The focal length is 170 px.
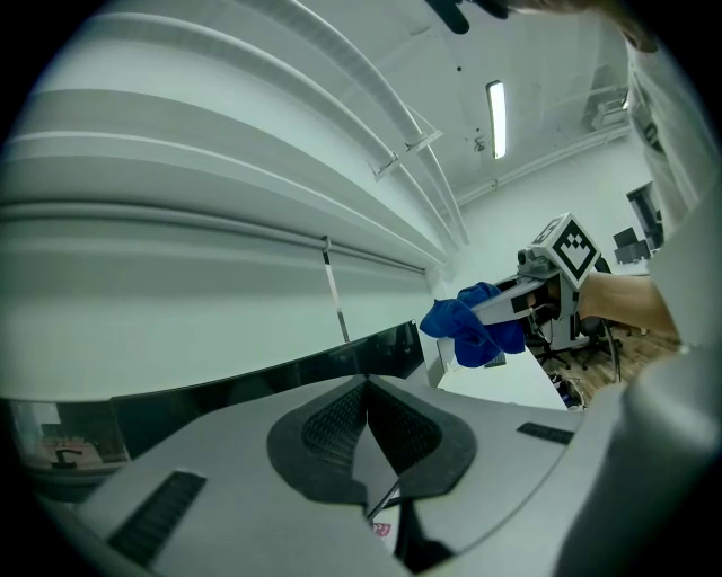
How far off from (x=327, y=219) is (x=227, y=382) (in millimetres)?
812

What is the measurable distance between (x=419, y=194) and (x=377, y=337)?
117.6 cm

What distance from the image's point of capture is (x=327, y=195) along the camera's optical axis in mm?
886

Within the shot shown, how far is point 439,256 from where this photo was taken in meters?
2.564

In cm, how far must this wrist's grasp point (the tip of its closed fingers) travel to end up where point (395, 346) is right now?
32.1

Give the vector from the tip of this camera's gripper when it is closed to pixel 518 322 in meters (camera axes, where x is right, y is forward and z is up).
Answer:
(0.200, 0.069, 0.008)

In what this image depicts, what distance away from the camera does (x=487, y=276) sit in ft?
8.319

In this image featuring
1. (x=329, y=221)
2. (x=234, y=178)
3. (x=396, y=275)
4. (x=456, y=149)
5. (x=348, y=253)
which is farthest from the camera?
(x=456, y=149)

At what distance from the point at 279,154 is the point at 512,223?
3.412 m

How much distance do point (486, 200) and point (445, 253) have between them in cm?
138.5

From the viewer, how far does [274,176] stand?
584 millimetres

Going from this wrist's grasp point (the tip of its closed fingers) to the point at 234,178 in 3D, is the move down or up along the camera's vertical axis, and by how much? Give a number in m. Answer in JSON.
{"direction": "up", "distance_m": 0.429}

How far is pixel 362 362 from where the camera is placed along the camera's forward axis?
1.040 ft

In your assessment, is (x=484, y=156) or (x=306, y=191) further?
(x=484, y=156)

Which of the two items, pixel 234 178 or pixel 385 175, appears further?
pixel 385 175

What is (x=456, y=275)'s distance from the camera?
9.478ft

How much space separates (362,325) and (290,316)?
0.455 m

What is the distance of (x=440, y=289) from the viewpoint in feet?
7.358

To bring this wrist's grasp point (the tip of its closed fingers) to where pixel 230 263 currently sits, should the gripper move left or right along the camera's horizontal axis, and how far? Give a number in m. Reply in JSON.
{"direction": "left", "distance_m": 0.516}

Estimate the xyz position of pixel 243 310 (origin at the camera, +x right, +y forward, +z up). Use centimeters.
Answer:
(-43.3, 54.0, -7.7)

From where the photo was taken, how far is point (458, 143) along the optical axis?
175.3cm

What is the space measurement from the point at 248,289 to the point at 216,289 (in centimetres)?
12.1

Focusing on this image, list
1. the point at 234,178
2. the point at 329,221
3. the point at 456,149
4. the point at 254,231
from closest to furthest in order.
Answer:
the point at 234,178 < the point at 254,231 < the point at 329,221 < the point at 456,149

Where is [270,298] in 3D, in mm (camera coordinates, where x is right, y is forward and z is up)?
(-375, 638, -36)

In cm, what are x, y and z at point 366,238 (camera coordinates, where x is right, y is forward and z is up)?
(2.0, 111.0, 34.0)

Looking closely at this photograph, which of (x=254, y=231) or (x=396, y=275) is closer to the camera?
(x=254, y=231)

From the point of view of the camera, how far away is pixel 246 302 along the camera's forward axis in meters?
0.559
